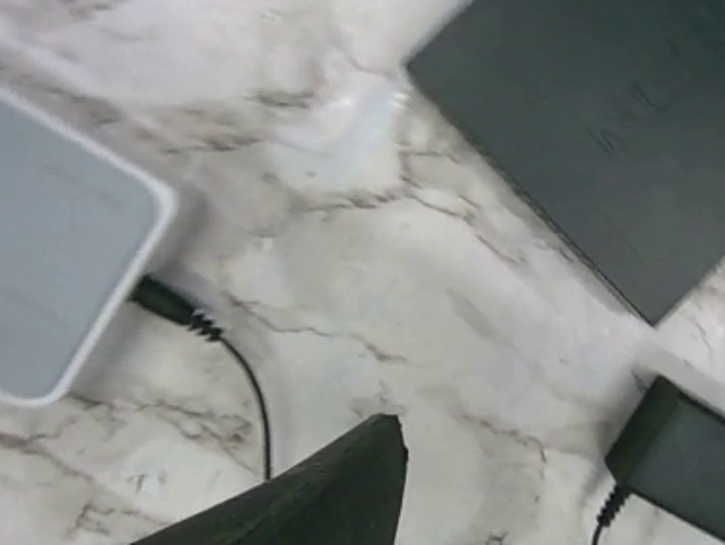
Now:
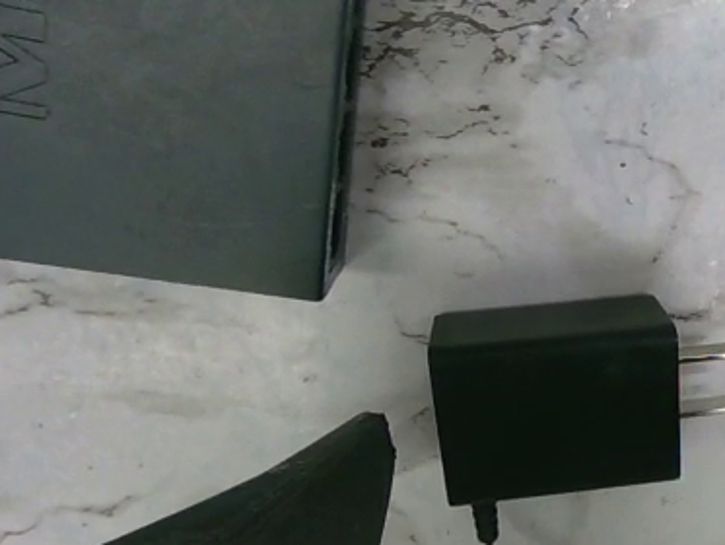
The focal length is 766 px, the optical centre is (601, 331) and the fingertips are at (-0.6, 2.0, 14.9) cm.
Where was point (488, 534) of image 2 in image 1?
[607, 516]
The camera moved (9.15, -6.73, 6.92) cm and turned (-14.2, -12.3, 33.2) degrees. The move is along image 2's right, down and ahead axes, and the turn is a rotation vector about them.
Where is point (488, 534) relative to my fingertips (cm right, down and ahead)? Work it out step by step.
Same point in image 1: (607, 516)
Lens distortion: small
Without the rotation = (607, 516) rotated by (14.2, 12.3, -33.2) degrees = (812, 255)
Parallax in x = 812 - 488 = 324 px
Pixels from centre = 812 - 601 = 211 px
Depth = (focal length * move right - pixels from centre * move ahead) / parallax = (766 * 9.15 - 211 * 6.92) / 324 = (7008.9 - 1460.12) / 324 = 5548.78 / 324 = 17.1 cm
Right of the camera = (x - centre x) * depth / focal length = (488 - 601) * 17.1 / 766 = -2.5 cm
Down from the camera = (y - centre y) * depth / focal length = (534 - 331) * 17.1 / 766 = 4.5 cm
Offset = (right, down, depth) - fingertips = (-2.5, 4.5, 17.1) - (-0.6, 2.0, 14.9) = (-1.9, 2.5, 2.2) cm
If I closed now, would that point be between the fingertips? no
